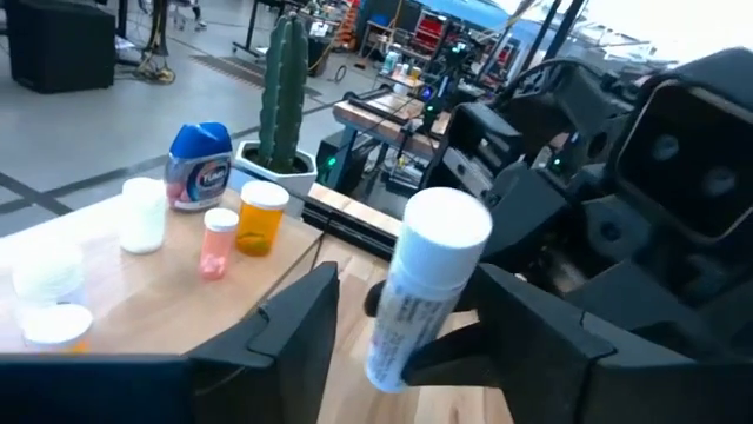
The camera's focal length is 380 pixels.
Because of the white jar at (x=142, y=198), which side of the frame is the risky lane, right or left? left
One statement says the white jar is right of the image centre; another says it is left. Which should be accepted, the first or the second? the second
